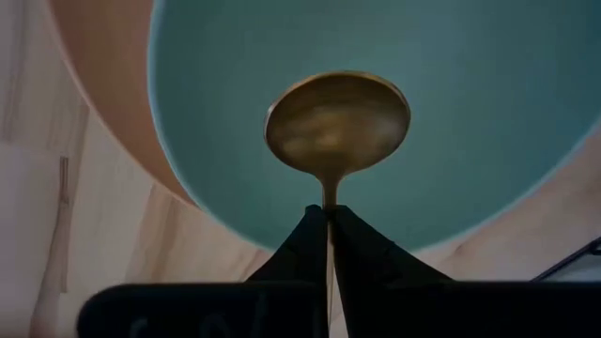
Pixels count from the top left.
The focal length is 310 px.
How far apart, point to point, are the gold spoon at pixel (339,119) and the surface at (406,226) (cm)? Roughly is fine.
about 6cm
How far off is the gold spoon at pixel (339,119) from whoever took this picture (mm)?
about 107mm
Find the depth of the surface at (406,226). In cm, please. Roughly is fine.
about 14cm
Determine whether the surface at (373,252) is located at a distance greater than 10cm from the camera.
no
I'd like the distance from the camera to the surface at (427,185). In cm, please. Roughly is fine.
about 14cm
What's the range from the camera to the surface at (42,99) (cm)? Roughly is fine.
about 16cm
